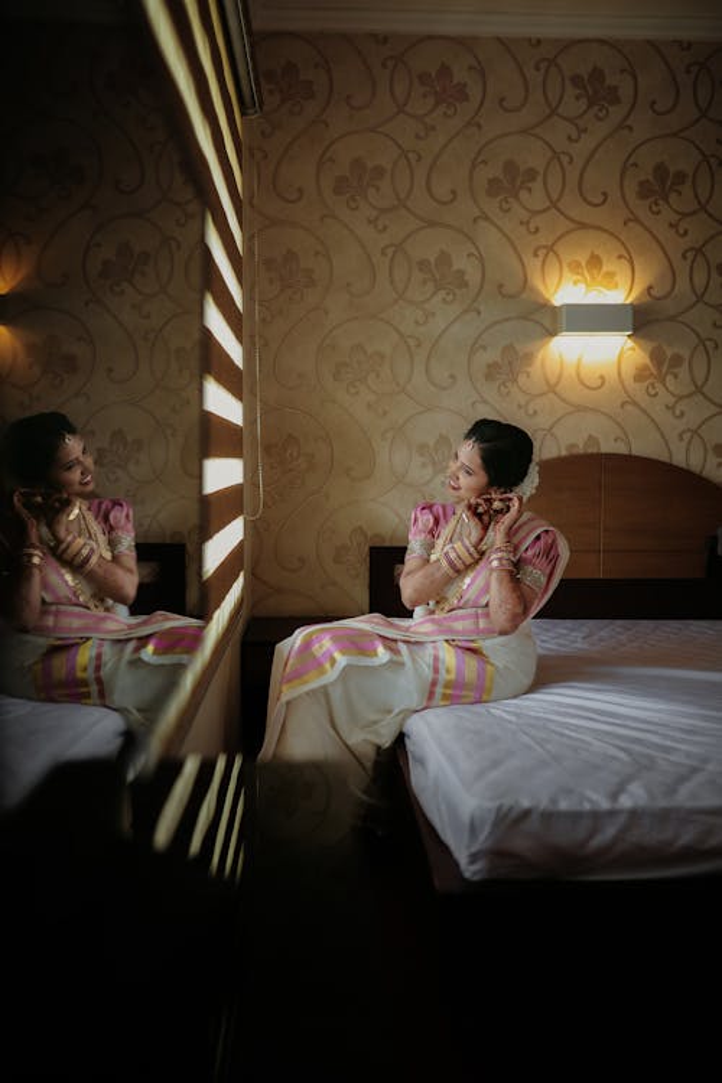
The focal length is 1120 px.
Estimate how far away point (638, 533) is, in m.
4.69
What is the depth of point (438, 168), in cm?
451.3
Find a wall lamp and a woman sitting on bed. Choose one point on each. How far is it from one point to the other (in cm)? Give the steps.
Wall lamp: pixel (594, 319), depth ≈ 449.7 cm
Woman sitting on bed: pixel (420, 653), depth ≈ 320.2 cm
Gap in the image plane ≈ 142.7 cm
Depth gap = 449.7 − 320.2 = 129.5 cm
Straight-line distance = √(gap in the image plane² + depth gap²) = √(142.7² + 129.5²) = 192.7 cm
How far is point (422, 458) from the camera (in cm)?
460.4
